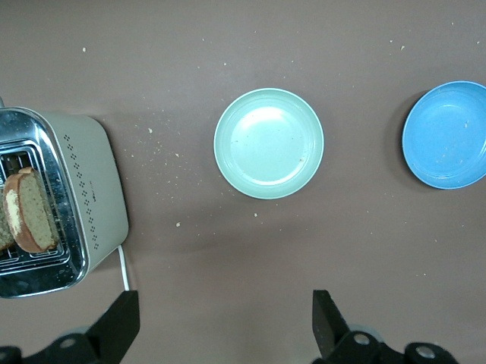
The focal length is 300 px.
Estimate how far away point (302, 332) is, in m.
0.614
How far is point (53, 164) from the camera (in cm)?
36.4
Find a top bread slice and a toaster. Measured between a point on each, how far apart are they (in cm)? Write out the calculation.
Top bread slice: at (26, 206), depth ~ 33.8 cm
Toaster: at (66, 147), depth ~ 38.4 cm
Difference across the image ~ 7.7 cm
Depth difference = 38.4 - 33.8 = 4.6 cm
Total distance = sqrt(difference across the image**2 + depth difference**2) = sqrt(7.7**2 + 4.6**2) = 9.0 cm
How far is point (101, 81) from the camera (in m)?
0.517
